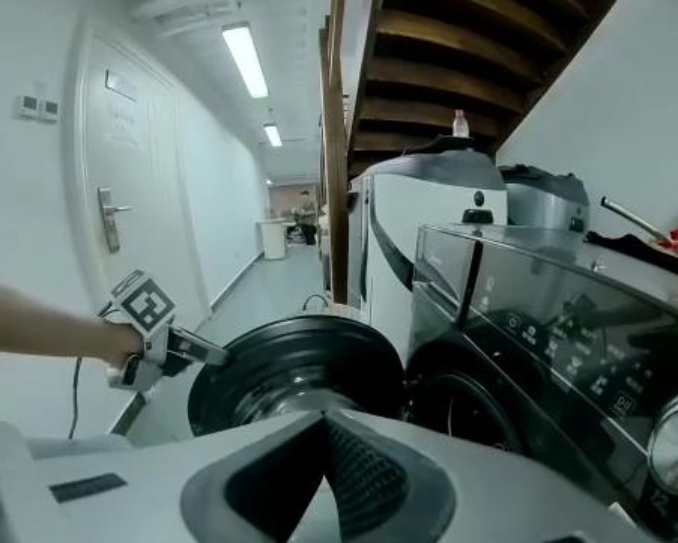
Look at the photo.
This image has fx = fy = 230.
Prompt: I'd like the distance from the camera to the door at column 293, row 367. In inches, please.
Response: about 14.0 inches

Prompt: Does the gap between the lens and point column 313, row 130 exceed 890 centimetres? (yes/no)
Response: no

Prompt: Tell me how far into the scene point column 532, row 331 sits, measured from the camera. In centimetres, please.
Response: about 18.5 centimetres

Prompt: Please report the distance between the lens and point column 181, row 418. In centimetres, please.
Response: about 84.4 centimetres

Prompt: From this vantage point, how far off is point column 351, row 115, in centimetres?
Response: about 136.2 centimetres

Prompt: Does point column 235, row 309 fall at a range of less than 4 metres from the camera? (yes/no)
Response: yes

